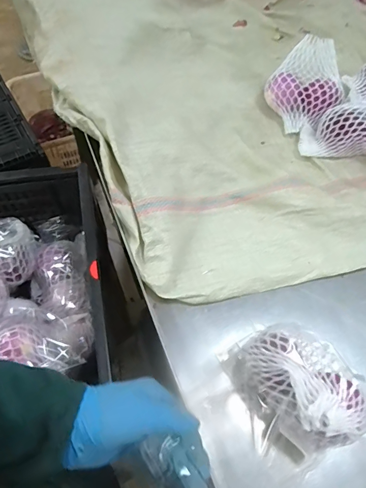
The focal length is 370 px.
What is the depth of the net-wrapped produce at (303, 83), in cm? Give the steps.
Endpoints: (265, 99), (335, 49)
True size ≈ 17.5 cm
Apparent size = sqrt((335 - 265)^2 + (99 - 49)^2) = 86 px
Distance = focal length * true size / apparent size = 370 * 17.5 / 86 = 75.3 cm
